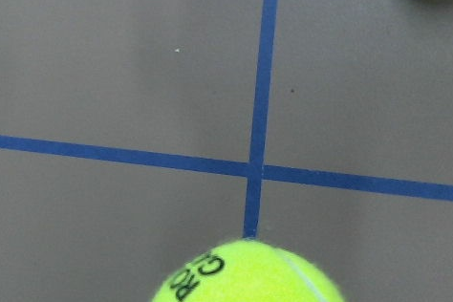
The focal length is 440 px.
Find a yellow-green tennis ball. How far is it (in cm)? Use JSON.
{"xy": [247, 284], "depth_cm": 12.2}
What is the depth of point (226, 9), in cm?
32.2
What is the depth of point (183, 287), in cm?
12.9
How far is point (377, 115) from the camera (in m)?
0.296
